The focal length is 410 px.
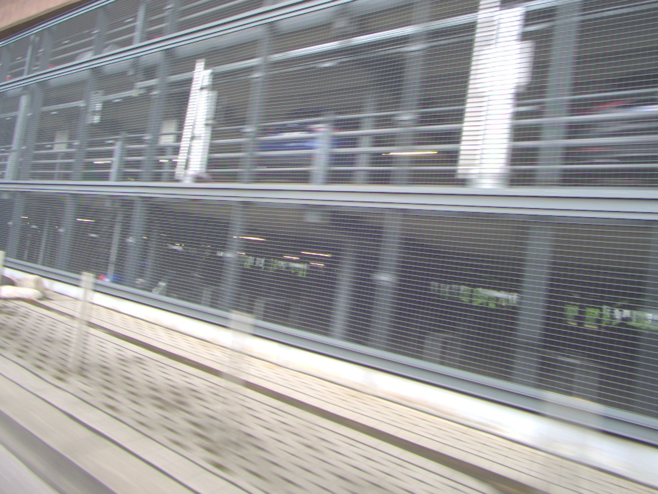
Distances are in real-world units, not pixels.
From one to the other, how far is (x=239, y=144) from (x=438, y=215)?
128 inches

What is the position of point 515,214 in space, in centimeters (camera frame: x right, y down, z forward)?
(181, -30, 389)

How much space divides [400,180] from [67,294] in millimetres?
7183

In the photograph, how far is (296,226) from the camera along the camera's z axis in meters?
8.88

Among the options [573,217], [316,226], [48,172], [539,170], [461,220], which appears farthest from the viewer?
[48,172]

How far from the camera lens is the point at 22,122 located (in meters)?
10.5

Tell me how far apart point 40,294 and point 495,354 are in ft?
33.8

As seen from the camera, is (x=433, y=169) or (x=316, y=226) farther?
(x=316, y=226)

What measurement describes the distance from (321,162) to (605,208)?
3296mm

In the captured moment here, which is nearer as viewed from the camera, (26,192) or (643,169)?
(643,169)

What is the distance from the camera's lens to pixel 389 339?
10.6 meters

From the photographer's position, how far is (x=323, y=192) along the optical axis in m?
5.17

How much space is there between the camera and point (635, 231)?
3775 millimetres

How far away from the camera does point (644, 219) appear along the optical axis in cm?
337

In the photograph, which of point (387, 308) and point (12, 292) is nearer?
point (387, 308)

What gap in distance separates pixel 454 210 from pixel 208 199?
3791mm

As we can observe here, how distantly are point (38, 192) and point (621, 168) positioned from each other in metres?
10.9

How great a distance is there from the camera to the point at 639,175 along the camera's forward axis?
414cm

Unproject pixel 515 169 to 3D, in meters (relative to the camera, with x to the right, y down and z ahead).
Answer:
(1.98, -0.79, 4.27)

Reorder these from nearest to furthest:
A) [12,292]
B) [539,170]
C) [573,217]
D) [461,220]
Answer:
[573,217]
[539,170]
[461,220]
[12,292]

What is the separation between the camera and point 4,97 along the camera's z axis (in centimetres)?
1116

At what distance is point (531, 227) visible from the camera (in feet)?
14.1

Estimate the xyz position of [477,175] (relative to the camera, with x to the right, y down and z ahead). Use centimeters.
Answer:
(155, -71, 419)
